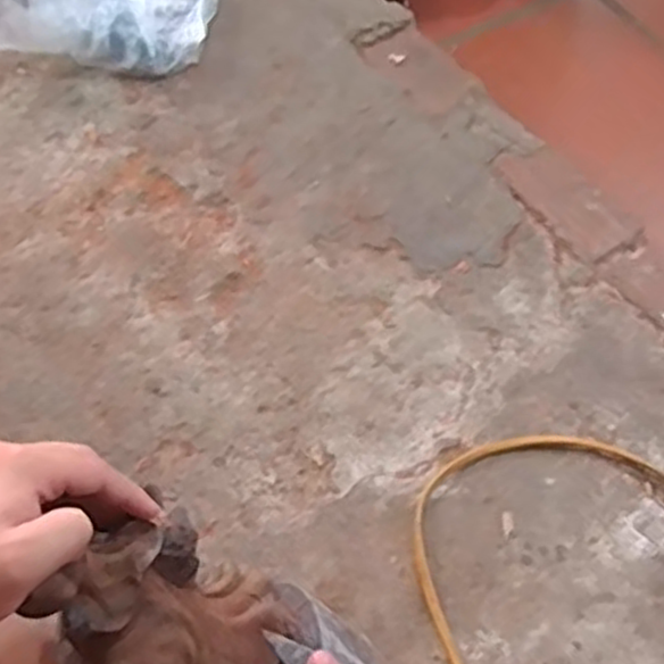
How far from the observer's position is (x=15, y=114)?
1.055m

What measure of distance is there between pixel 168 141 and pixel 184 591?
2.192 feet

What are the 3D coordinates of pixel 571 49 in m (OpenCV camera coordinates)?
(0.340, -0.397, 1.200)

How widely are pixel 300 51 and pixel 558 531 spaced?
68.3 centimetres

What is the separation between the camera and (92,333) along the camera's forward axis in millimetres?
880

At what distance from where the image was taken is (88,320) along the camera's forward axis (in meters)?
0.890

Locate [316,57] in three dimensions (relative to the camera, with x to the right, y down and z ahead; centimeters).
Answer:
(-1.8, -34.7, 108.5)

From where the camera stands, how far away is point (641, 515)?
2.473ft

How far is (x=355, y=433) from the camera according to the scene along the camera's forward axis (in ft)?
2.697

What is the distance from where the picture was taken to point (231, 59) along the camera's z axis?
43.12 inches

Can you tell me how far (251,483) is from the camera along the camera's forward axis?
31.42 inches

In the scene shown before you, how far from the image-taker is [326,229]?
37.41 inches

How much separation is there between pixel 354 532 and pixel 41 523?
0.415 meters

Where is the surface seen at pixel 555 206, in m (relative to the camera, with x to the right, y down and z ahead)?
(0.253, -0.140, 0.949)

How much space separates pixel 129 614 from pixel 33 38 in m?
0.840

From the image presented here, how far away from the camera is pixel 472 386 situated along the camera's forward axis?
84.1 cm
